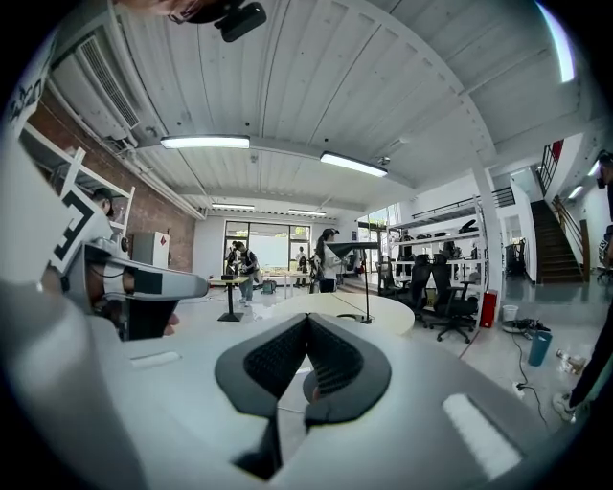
Camera-to-point <388, 150> range?
[A] 0.9 feet
[B] 5.5 feet
[C] 3.0 feet
[D] 1.6 feet
B
Give me the range from the camera to point <255, 121>.
[A] 12.0 feet
[B] 7.0 feet
[C] 4.1 feet
C
In three-dimensional space, how far apart are point <219, 216> and point <388, 150>?
[A] 14.7 feet
[B] 7.8 feet
A
What's the depth to point <219, 216>?
[A] 13.1 feet
[B] 8.8 feet
[C] 19.4 feet
A
Using depth, how far is point <179, 200> from point <262, 225>?
[A] 3.7 feet
[B] 1.8 feet
[C] 7.6 feet
C
In terms of depth, which comes first from the camera: point <272, 293> or point <262, 225>?
[A] point <262, 225>
[B] point <272, 293>
B
